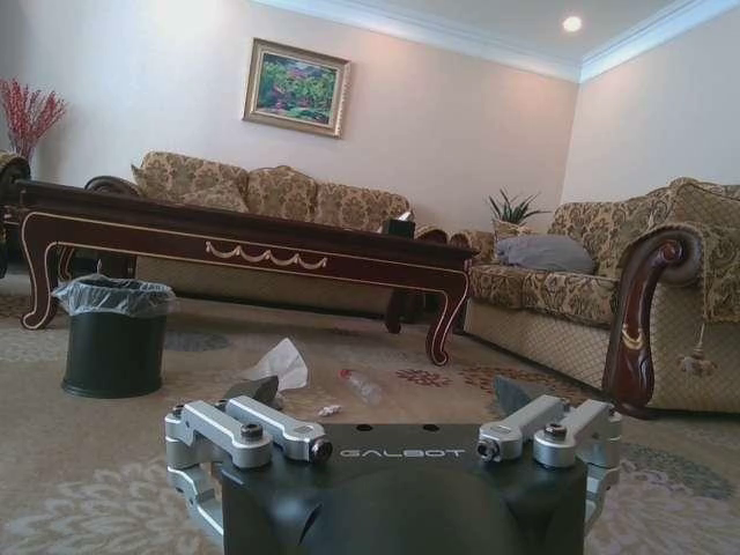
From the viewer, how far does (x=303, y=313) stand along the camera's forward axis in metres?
2.859

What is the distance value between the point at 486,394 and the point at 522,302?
30.65 inches

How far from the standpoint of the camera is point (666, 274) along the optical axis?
57.96 inches

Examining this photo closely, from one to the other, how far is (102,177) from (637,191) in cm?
369.0

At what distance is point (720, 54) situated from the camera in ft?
9.719

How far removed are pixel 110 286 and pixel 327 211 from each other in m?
2.401

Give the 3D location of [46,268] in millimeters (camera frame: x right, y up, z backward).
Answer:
(-1112, 41, -1577)

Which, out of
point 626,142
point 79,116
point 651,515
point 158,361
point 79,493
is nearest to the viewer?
point 79,493

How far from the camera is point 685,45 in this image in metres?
3.233

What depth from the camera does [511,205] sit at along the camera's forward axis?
4.215 metres

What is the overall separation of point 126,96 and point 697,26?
13.727 feet

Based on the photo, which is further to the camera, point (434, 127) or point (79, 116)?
point (434, 127)

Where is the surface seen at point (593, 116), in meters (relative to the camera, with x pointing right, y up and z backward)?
(2.059, 1.476, -4.036)

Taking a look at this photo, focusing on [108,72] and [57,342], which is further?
[108,72]

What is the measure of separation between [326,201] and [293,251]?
6.075ft

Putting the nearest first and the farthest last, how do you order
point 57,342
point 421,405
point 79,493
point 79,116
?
point 79,493 < point 421,405 < point 57,342 < point 79,116

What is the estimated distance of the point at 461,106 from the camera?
4.036 meters

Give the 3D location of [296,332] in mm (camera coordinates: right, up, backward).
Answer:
(-327, -251, -2201)

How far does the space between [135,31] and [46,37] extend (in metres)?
0.609

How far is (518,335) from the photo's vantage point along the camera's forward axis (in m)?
2.235

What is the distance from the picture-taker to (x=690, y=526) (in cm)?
84.5

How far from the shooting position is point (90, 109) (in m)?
3.397

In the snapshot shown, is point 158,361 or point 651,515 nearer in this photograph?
point 651,515
